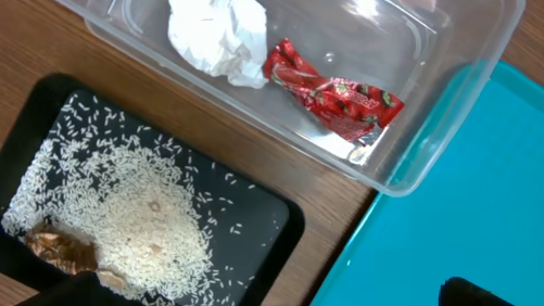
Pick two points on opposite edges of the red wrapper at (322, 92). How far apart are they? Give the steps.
Real size ≈ 12.3 cm
Edges: (265, 63), (387, 126)
Size in pixels = √((387 - 265)² + (126 - 63)²) = 137 px
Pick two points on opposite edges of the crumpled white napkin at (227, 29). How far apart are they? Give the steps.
Real size ≈ 8.6 cm
Edges: (167, 29), (266, 29)
Size in pixels = 266 - 167 = 99 px
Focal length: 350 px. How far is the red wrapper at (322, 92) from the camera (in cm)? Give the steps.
Distance = focal length · real size / size in pixels = 350 · 12.3 / 137 = 31.4 cm
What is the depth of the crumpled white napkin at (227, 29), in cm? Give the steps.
Distance = focal length · real size / size in pixels = 350 · 8.6 / 99 = 30.4 cm
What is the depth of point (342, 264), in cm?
37.0
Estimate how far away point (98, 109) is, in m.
0.340
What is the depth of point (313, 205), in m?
0.367
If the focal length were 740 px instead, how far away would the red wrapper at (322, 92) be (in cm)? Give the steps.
Distance = focal length · real size / size in pixels = 740 · 12.3 / 137 = 66.4 cm
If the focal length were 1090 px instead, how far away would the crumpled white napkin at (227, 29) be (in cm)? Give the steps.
Distance = focal length · real size / size in pixels = 1090 · 8.6 / 99 = 94.7 cm
